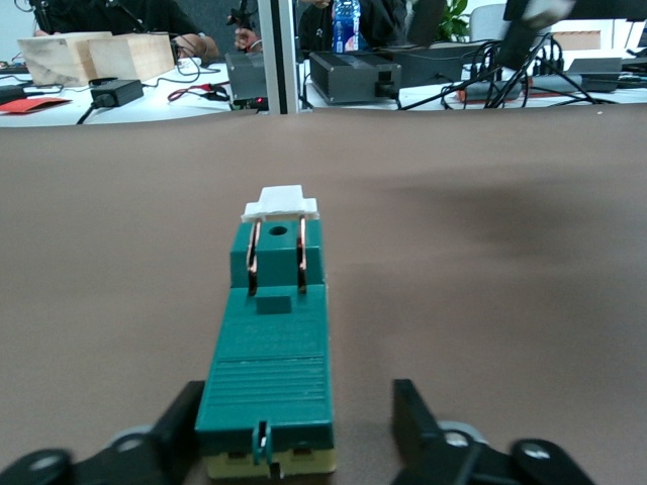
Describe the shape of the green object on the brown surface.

Long, narrow and roughly rectangular

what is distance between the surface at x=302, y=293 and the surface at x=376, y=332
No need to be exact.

46 millimeters

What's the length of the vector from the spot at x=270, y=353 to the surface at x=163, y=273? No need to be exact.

128 millimeters

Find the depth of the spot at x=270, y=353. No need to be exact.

139 millimeters

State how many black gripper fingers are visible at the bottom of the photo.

There are two black gripper fingers.

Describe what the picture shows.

A green plastic component with a white end and copper-coloured metal strips sits near two black gripper fingers on a brown surface, with a cluttered white desk in the background.

